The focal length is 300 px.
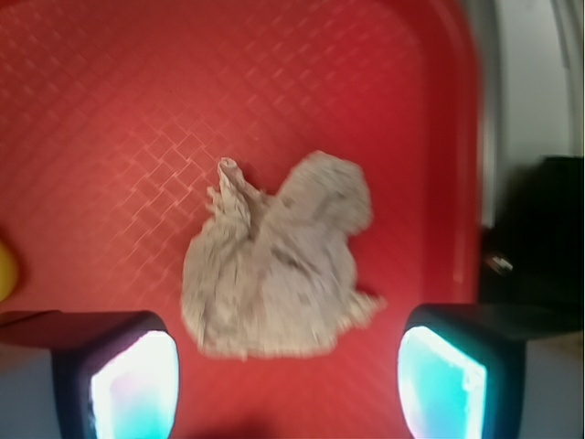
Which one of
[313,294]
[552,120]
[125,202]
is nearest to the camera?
[313,294]

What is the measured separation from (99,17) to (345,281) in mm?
143

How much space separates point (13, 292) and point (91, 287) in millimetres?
35

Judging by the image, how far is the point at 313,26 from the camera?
0.13 metres

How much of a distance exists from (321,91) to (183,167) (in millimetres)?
68

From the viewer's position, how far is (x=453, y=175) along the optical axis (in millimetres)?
132

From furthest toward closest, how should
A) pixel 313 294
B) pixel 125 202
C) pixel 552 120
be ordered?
pixel 552 120 → pixel 125 202 → pixel 313 294

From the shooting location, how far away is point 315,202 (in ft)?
0.33

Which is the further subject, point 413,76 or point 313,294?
point 413,76

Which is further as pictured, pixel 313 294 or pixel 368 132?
pixel 368 132

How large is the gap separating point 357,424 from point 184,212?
134 mm

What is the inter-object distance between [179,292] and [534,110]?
198 mm

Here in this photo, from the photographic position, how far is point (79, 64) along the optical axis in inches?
4.55

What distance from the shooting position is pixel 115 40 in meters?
0.12

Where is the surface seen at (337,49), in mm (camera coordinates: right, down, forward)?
(26, -76, 129)

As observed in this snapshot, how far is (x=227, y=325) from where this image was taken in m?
0.12

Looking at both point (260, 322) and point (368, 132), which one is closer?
point (260, 322)

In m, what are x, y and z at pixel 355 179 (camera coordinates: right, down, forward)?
(0.028, -0.016, 0.107)

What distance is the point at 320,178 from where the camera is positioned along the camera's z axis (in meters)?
0.10

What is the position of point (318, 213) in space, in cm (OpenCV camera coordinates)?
(1.4, -0.3, 10.1)

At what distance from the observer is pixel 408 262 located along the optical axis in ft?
0.47

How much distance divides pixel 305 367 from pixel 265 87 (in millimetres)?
127

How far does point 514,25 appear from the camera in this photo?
0.14 metres
